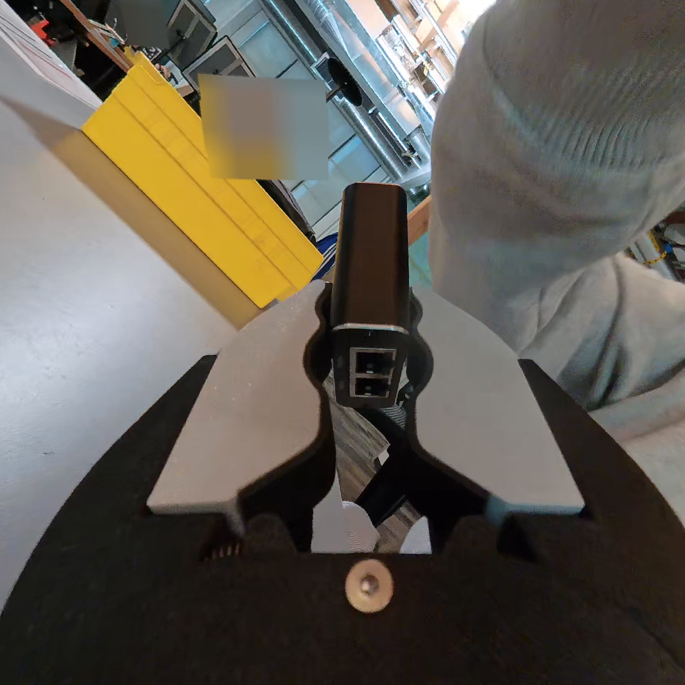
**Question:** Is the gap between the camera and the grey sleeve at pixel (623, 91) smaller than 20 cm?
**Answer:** Yes

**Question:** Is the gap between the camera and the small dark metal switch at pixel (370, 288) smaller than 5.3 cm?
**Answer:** No

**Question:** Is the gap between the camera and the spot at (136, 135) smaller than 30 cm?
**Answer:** No

